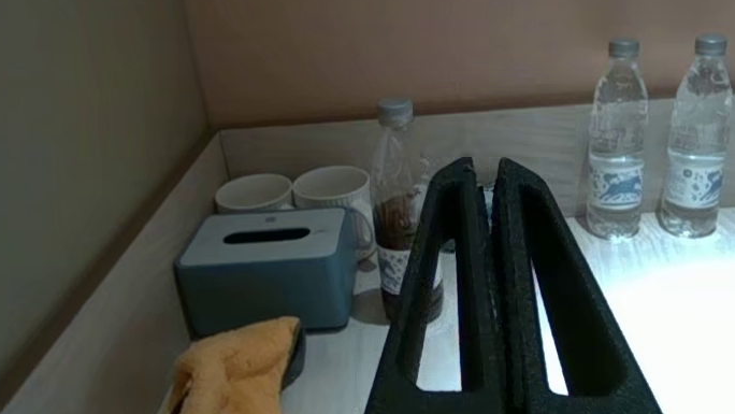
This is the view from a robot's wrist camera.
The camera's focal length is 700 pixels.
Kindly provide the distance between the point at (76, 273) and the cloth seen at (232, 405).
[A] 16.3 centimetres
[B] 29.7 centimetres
A
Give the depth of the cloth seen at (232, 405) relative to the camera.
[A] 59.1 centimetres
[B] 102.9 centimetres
A
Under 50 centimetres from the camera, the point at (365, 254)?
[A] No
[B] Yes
A
